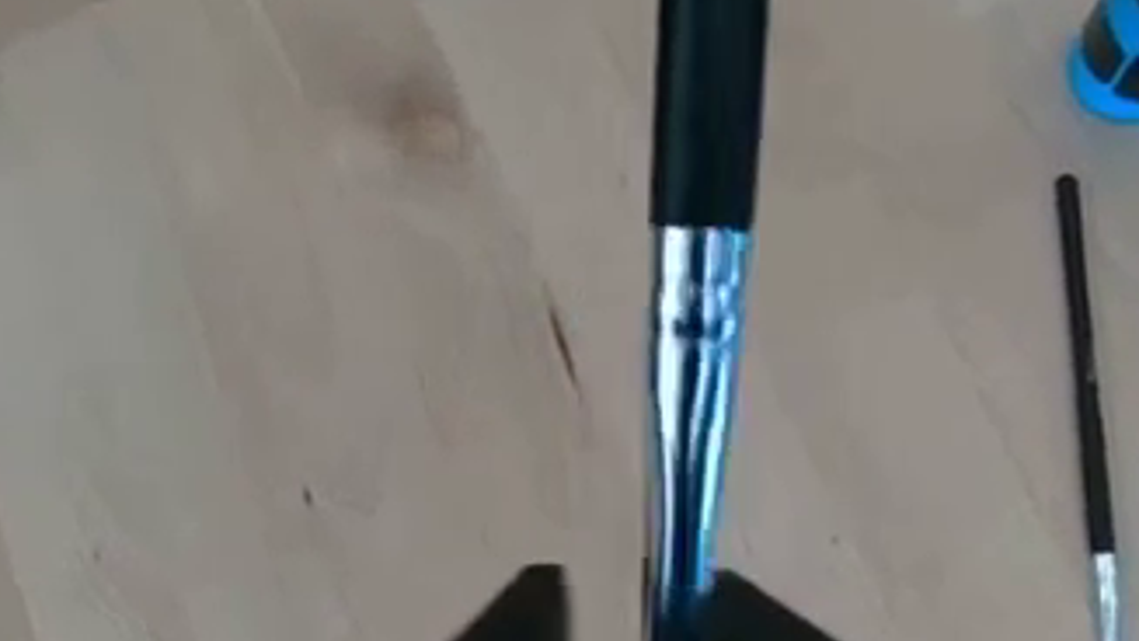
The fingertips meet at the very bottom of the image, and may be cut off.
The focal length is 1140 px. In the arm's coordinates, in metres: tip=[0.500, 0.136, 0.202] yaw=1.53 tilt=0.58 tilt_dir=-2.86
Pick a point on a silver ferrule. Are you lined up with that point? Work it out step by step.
Silver ferrule: at (701, 256)
Where the gripper would land: (723, 631)
Offset right in the image ≈ 0.008 m
Offset up in the image ≈ 0.026 m
Image right, in the arm's axes = (cos(yaw), sin(yaw)) = (cos(1.53), sin(1.53)) = (0.041, 0.999)
Image up, in the arm's axes = (-sin(yaw), cos(yaw)) = (-0.999, 0.041)
Move = offset right × image right + offset up × image up = 0.008 × (0.041, 0.999) + 0.026 × (-0.999, 0.041) = (-0.026, 0.009) m
Goal = tip + move = (0.500, 0.136) + (-0.026, 0.009) = (0.474, 0.145) m
Distance to move = √((-0.026)² + 0.009²) = 0.028 m
Lined up (within 0.02 m)? 0.028 ≥ 0.02, so no
